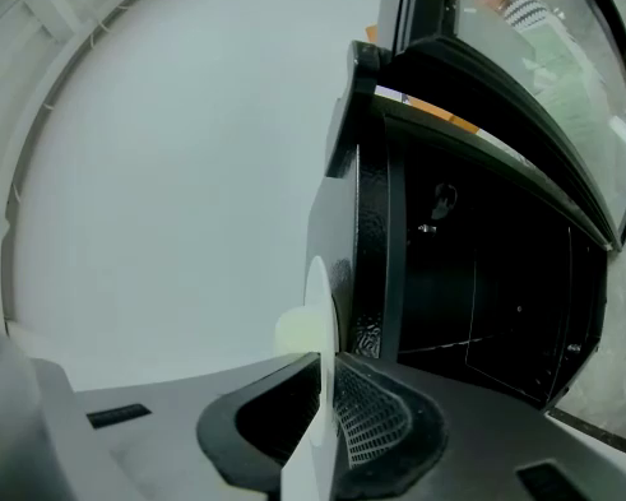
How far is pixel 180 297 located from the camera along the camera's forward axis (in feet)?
1.44

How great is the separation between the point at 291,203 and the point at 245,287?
24.1cm

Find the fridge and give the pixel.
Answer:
(474, 273)

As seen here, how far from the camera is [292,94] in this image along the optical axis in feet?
1.72

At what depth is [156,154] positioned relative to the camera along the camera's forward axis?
1.525 ft

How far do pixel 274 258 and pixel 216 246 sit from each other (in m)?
0.15

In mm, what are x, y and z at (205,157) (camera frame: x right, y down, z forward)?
(-301, -263, 479)

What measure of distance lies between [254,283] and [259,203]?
0.20m

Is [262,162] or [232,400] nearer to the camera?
[232,400]

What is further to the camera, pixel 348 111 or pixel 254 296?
pixel 254 296

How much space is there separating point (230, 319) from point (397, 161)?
0.48m

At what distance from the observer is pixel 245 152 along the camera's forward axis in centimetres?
49.0

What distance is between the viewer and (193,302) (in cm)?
44.1

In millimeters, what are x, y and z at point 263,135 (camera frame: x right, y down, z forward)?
(-143, -326, 499)

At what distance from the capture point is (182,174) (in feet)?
1.54

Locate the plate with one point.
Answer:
[327, 323]

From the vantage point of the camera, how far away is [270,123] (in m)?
0.51

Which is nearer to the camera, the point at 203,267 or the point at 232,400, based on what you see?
the point at 232,400

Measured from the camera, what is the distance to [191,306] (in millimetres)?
440
